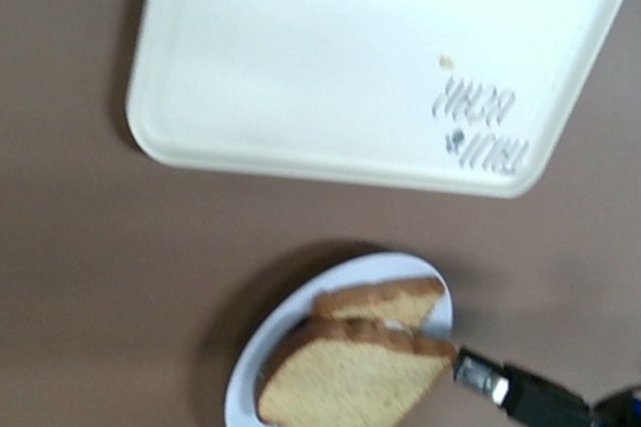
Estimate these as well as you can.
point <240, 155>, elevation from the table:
0.000 m
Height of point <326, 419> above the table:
0.058 m
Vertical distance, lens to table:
0.349 m
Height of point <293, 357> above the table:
0.056 m
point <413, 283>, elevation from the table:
0.040 m
